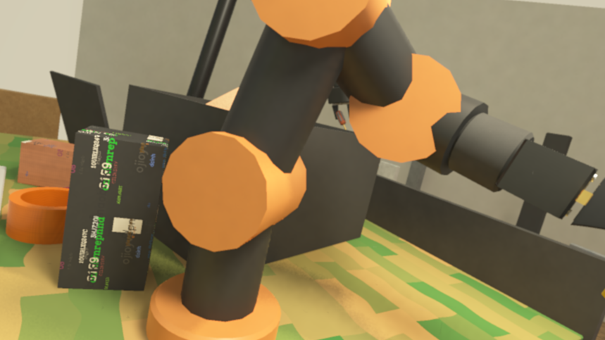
**Question:** what is distance of the point at (403, 160) to the camera
**Answer:** Roughly 0.334 m

**Question:** Say whether the box at (111, 209) is located less than 0.55 m from the camera that shot this. Yes or no?
**Answer:** Yes

**Question:** What's the depth to the point at (198, 277)?
**Answer:** Roughly 0.327 m

